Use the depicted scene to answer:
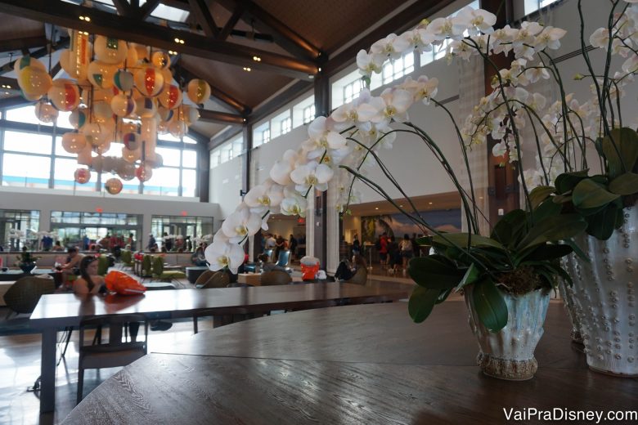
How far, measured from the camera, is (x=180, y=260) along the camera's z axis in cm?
1471

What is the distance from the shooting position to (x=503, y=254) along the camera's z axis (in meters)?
0.74

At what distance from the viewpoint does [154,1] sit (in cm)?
887

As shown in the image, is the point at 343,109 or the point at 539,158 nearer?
the point at 343,109

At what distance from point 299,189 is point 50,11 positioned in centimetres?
955

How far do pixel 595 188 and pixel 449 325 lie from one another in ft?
2.57

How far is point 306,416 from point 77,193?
20.6 metres

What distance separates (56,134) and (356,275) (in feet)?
59.9

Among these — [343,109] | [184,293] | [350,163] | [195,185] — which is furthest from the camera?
[195,185]

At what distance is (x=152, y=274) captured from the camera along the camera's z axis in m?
9.52

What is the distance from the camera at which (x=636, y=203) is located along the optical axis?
73 cm

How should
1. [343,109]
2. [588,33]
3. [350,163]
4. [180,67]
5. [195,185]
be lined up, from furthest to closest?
[195,185], [180,67], [588,33], [350,163], [343,109]

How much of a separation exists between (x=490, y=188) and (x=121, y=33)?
812cm

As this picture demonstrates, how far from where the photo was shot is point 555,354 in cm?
96

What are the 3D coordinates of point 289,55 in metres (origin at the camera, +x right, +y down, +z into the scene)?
(-0.84, -4.40, 11.30)

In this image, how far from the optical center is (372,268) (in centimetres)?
1407

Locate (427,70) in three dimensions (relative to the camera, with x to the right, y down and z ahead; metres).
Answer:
(2.29, -2.99, 8.49)

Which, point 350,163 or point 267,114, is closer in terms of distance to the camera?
point 350,163

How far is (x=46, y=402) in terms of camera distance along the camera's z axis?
8.53ft

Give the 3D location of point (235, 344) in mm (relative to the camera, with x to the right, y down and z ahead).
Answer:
(-239, 376, 1147)

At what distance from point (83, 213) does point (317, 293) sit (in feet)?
57.8

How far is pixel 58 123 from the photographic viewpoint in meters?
17.7

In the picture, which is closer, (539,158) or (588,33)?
(539,158)
